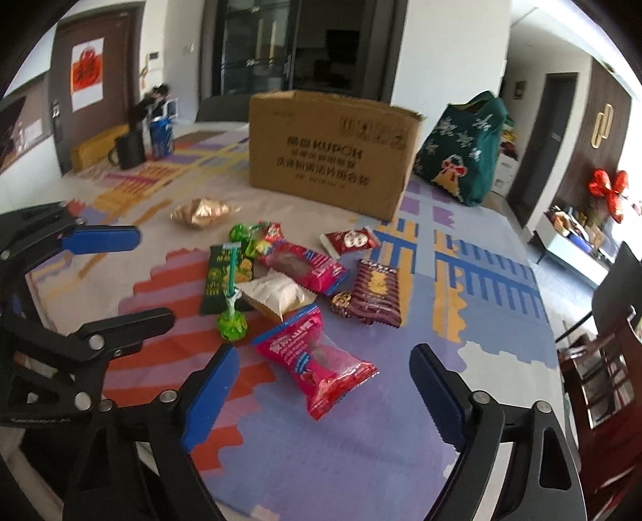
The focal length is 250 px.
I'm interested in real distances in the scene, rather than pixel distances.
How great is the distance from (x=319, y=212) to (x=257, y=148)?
5.25 inches

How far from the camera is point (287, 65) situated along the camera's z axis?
4.044 ft

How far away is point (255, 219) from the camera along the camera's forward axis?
30.7cm

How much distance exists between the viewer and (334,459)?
0.13 m

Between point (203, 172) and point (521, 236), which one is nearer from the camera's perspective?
point (203, 172)

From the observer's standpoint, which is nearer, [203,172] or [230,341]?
[230,341]

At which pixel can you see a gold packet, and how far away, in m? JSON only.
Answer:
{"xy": [203, 213], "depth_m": 0.255}

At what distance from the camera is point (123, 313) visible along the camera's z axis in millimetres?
181

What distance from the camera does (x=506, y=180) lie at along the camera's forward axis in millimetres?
2593

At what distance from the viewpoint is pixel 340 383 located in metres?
0.15

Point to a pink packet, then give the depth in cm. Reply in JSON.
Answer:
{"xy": [317, 361], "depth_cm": 15.3}

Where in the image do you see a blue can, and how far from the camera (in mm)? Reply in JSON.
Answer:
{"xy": [160, 136], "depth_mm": 441}

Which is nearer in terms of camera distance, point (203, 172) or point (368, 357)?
point (368, 357)

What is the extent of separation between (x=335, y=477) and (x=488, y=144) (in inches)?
22.05

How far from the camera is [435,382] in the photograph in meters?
0.08

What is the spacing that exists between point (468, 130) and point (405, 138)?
24.2 centimetres

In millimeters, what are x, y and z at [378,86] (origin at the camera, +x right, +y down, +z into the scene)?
(346, -1220, 1217)

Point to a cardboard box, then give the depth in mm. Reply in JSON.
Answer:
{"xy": [329, 152], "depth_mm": 287}

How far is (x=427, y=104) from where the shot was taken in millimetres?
1080

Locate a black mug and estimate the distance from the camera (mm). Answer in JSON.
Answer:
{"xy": [130, 150], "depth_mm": 422}

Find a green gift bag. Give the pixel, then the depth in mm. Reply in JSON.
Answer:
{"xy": [466, 148], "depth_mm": 363}

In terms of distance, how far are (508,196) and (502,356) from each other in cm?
367.9

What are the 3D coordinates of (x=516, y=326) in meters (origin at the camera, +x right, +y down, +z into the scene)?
(0.225, 0.059, 0.222)
